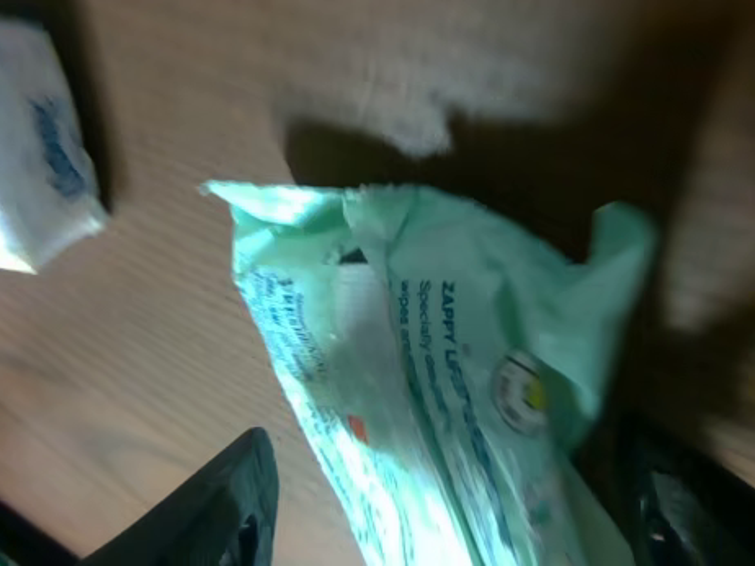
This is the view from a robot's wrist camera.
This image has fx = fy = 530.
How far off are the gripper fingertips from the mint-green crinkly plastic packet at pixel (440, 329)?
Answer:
32 millimetres
